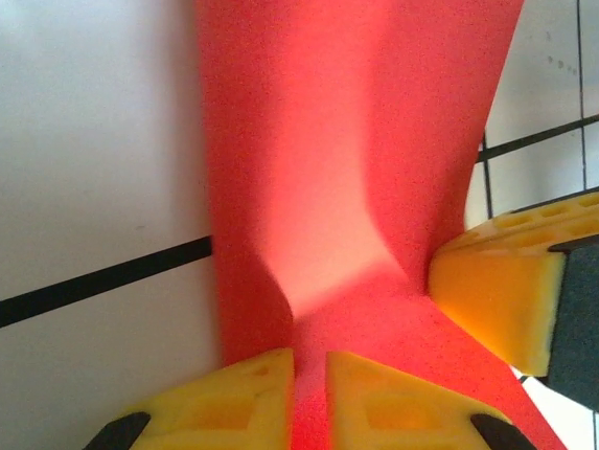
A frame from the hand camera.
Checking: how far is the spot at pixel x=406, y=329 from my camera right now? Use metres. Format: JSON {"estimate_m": 0.124}
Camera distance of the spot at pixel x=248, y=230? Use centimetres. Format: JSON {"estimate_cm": 8.8}
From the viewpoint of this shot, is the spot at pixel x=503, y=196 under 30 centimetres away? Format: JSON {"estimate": true}
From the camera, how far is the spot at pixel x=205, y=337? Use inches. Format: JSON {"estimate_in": 3.3}
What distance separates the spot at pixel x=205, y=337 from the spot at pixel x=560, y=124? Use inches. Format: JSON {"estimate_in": 7.5}
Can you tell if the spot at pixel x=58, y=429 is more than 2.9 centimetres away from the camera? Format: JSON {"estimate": true}
